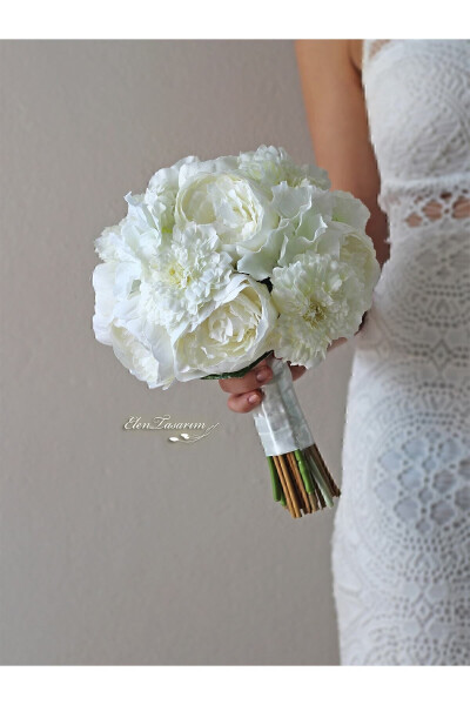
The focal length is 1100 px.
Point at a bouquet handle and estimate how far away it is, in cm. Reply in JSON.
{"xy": [291, 447], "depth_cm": 99.9}
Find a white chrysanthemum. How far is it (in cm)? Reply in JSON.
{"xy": [315, 307], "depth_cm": 88.6}
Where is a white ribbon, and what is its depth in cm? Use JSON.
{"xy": [281, 414], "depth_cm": 100.0}
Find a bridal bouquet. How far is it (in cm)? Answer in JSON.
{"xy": [237, 289], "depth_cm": 84.8}
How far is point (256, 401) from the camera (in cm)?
99.4
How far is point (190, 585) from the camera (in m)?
1.28
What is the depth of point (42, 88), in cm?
126.2
